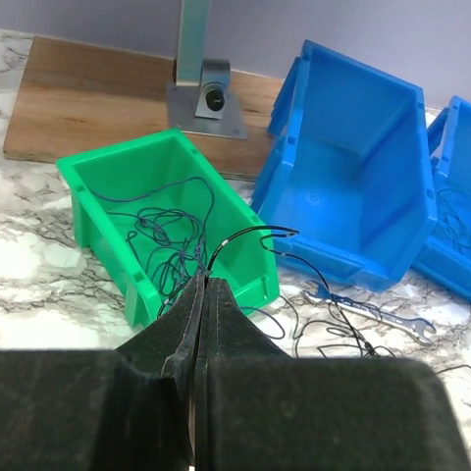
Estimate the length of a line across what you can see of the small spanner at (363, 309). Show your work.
Actual size ≈ 12.9 cm
Opposite edges: (315, 291), (426, 333)
Apparent size = √((426 - 315)² + (333 - 291)²) = 119 px
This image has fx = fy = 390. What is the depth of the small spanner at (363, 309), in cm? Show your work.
Distance = focal length · actual size / apparent size = 390 · 12.9 / 119 = 42.3 cm
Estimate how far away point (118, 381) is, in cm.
3.5
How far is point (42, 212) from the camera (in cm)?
36.4
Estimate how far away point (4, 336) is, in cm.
29.1
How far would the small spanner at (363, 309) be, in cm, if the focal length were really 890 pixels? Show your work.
Distance = focal length · actual size / apparent size = 890 · 12.9 / 119 = 96.5 cm
